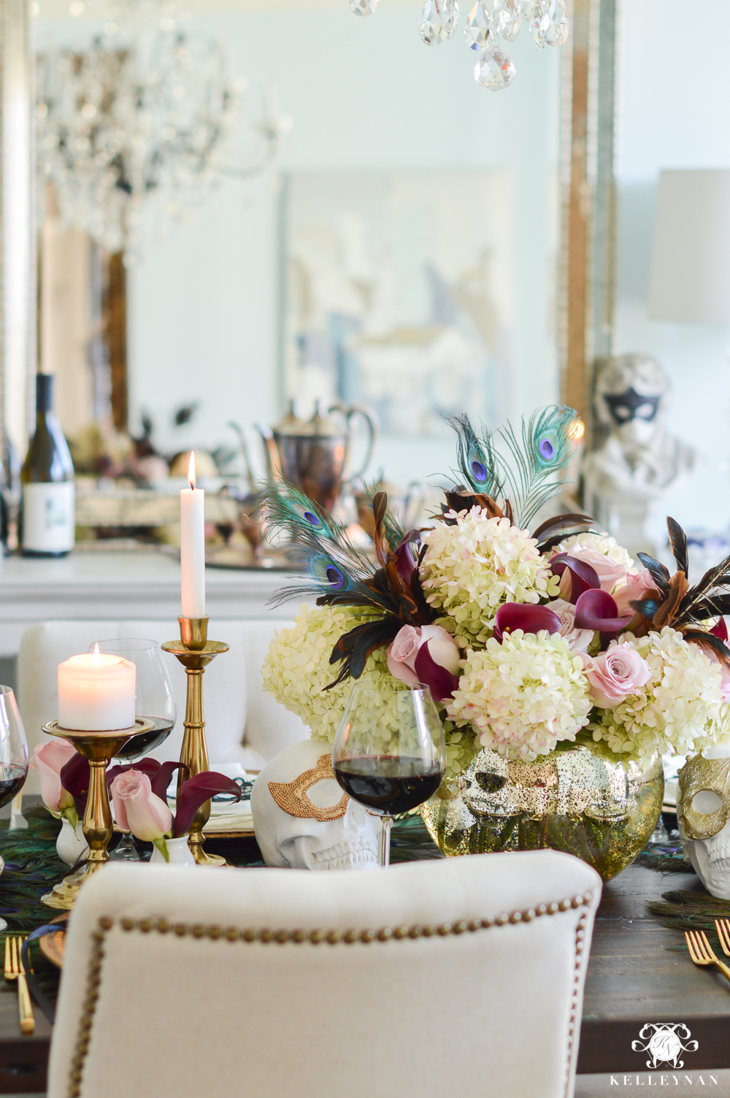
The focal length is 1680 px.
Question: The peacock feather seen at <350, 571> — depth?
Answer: It's about 156 cm away.

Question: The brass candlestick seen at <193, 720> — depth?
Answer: It's about 159 cm away.

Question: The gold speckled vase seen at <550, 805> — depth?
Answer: It's about 152 cm away.

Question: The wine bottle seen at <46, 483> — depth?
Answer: It's about 291 cm away.

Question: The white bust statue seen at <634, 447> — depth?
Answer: It's about 319 cm away.

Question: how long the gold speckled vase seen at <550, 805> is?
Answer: Around 22 cm, longest side.

